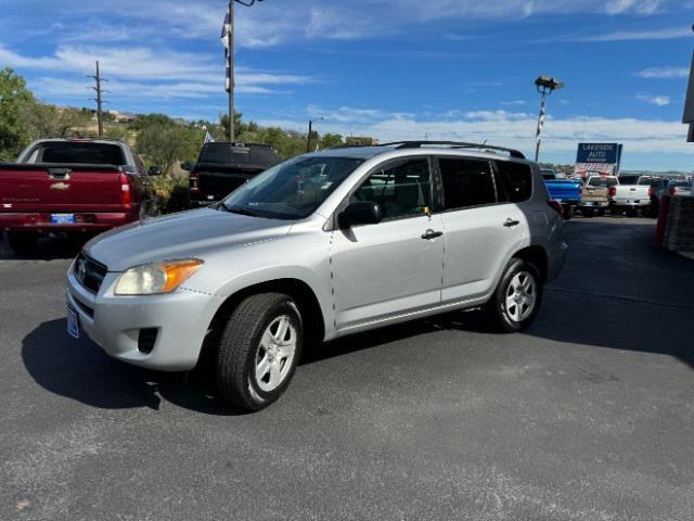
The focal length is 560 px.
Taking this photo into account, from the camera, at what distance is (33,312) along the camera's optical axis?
5.50 metres

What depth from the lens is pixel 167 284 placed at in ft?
10.3

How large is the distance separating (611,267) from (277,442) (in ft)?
27.2

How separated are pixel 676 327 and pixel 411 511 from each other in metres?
4.70

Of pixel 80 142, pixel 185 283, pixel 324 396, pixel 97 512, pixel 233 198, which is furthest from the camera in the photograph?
pixel 80 142

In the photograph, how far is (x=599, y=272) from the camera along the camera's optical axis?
912 cm

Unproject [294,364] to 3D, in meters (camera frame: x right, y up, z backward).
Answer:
(-0.35, -0.69, -3.70)

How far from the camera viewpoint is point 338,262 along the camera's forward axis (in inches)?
148

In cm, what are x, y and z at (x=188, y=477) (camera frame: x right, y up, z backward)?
(-81, -110, -283)

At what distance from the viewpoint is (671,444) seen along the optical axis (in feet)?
11.0

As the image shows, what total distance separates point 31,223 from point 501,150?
6.11m

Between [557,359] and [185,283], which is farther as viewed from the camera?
[557,359]

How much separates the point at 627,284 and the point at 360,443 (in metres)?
6.47

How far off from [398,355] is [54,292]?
162 inches

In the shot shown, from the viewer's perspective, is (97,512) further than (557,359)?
No

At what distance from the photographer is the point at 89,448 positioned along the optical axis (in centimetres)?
305

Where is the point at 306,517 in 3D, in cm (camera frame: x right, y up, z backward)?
(-19, -118, -256)

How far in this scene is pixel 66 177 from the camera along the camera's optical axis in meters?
7.43

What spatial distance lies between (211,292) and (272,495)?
3.78 feet

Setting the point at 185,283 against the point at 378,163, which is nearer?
the point at 185,283

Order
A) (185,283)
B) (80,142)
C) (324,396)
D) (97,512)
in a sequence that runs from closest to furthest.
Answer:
(97,512)
(185,283)
(324,396)
(80,142)

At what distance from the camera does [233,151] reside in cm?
1319

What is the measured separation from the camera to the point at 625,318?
625 cm
